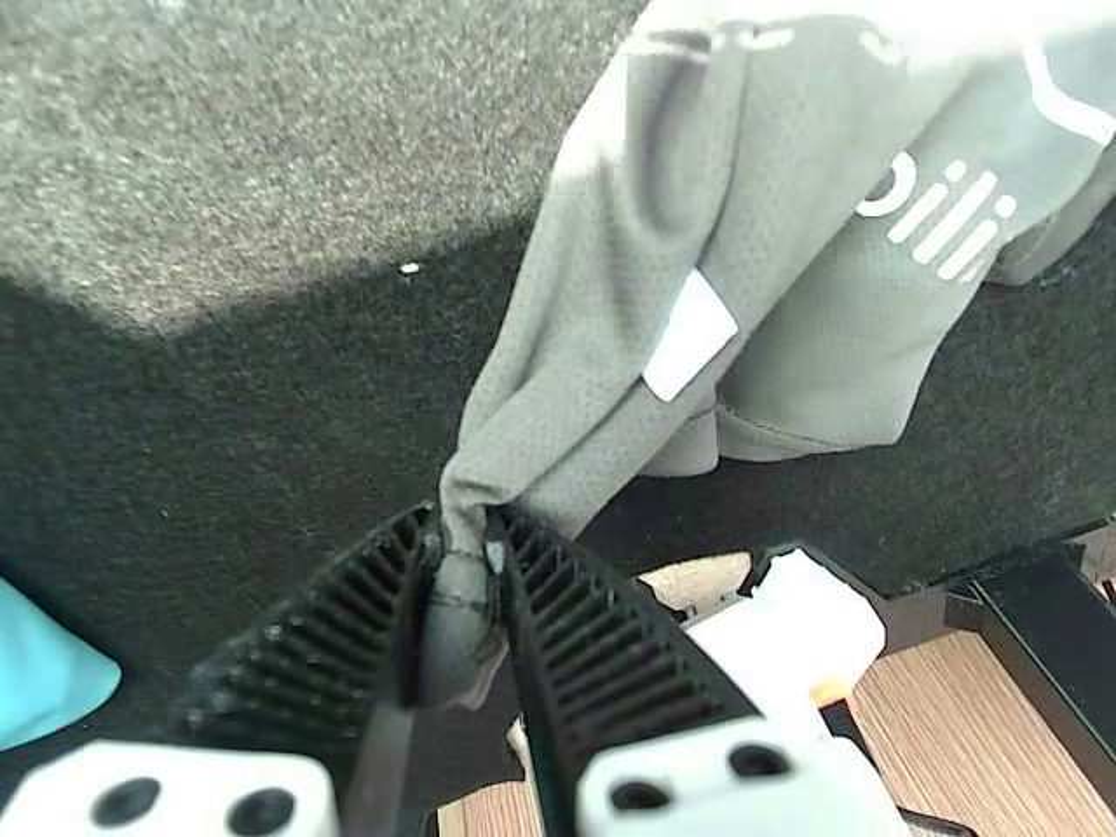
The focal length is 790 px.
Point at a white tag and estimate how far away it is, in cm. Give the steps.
Position in the image: (700, 326)
Opposite edges: (644, 376), (717, 299)
Apparent size = √((717 − 644)² + (376 − 299)²) = 106 px
Physical size ≈ 1.8 cm
Depth = focal length × physical size ÷ apparent size = 790 × 1.8 ÷ 106 = 13.4 cm
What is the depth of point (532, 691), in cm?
9.8
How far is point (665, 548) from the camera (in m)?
0.243
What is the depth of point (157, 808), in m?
0.070
